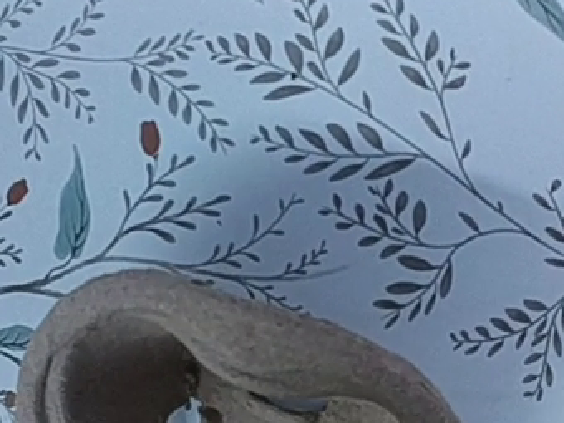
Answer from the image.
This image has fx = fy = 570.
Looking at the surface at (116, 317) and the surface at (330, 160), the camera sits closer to the surface at (116, 317).
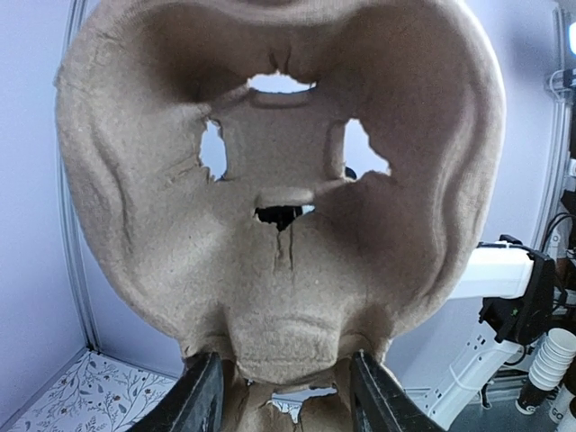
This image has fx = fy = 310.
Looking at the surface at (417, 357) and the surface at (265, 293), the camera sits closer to the surface at (265, 293).
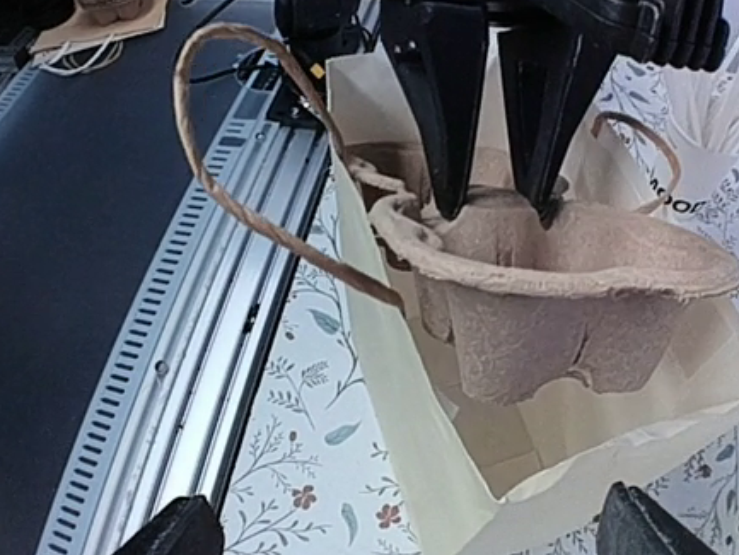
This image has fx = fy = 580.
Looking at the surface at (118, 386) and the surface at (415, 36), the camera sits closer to the surface at (415, 36).
